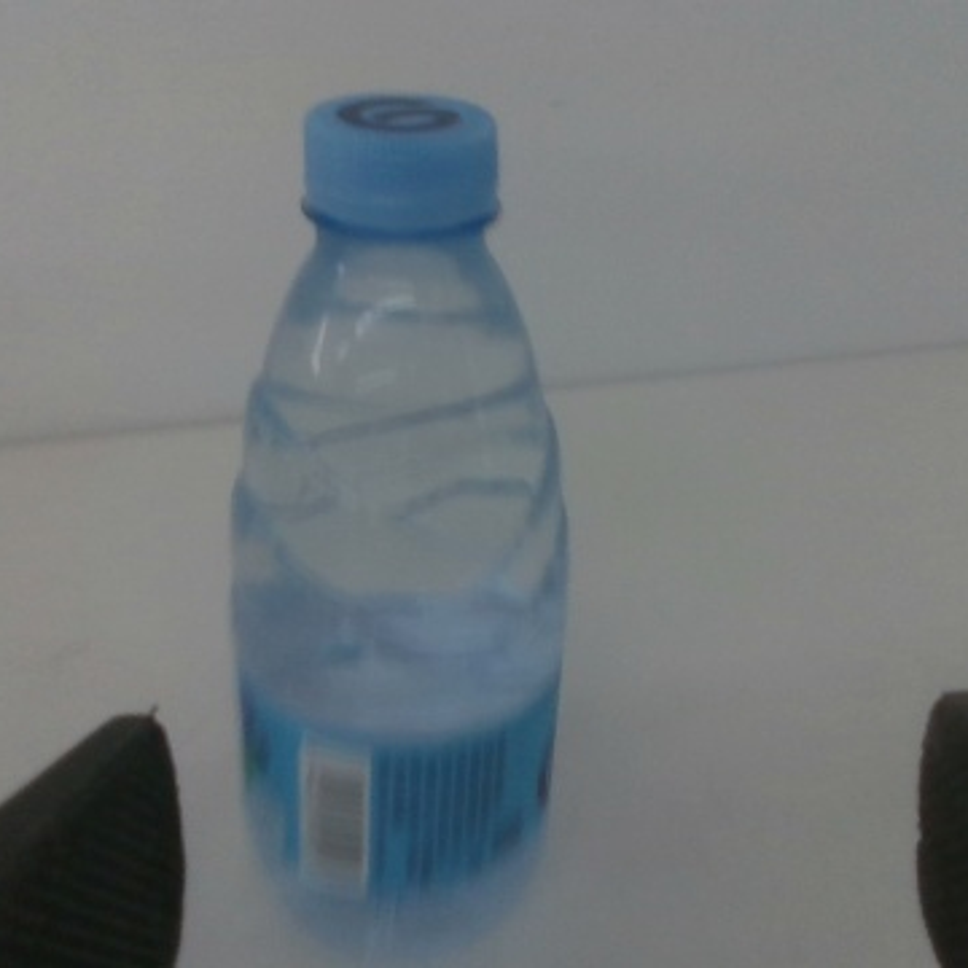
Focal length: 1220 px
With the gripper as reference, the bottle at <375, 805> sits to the left.
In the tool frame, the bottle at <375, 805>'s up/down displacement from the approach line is 2.8 inches down.
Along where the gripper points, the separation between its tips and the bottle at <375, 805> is 3.8 inches.
